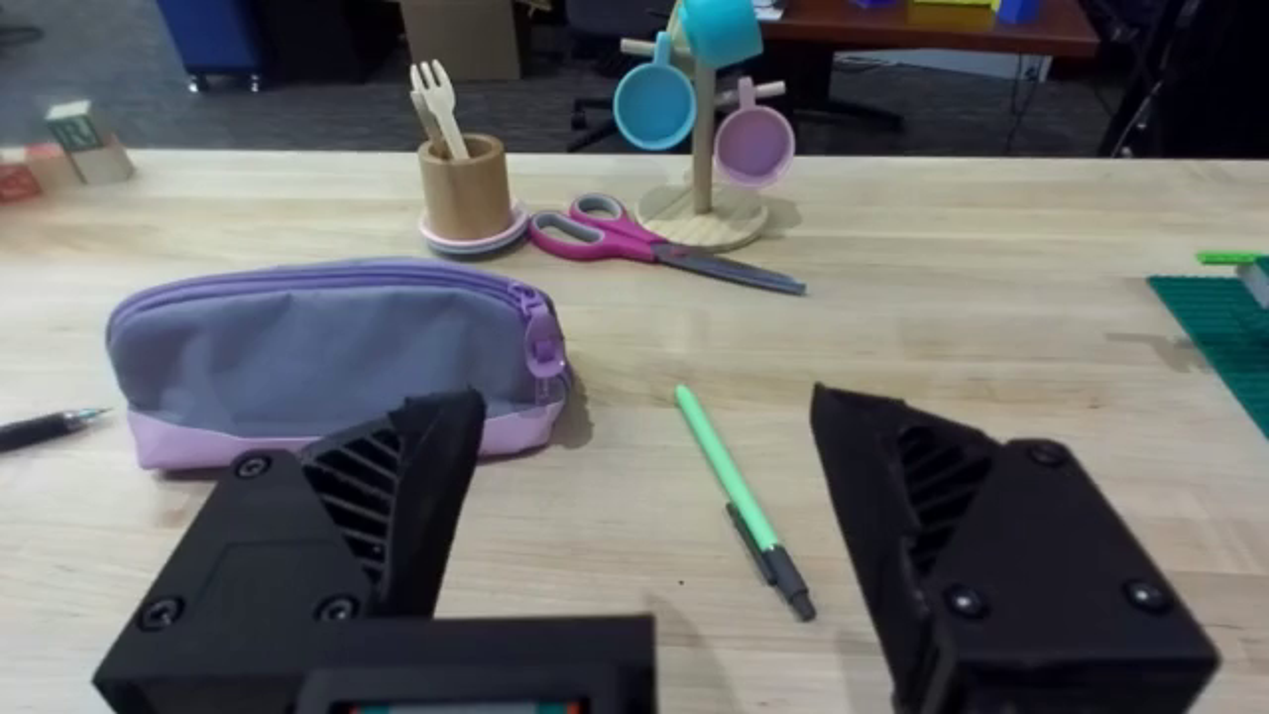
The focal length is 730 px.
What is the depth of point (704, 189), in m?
0.536
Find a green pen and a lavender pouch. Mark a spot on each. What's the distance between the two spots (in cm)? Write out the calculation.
Green pen: at (738, 494), depth ≈ 34.5 cm
Lavender pouch: at (334, 367), depth ≈ 33.6 cm
Difference across the image ≈ 19.8 cm
Depth difference = 34.5 - 33.6 = 0.9 cm
Total distance = √(difference across the image² + depth difference²) = √(19.8² + 0.9²) = 19.8 cm
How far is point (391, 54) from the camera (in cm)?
344.7
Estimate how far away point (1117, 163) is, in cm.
60.8
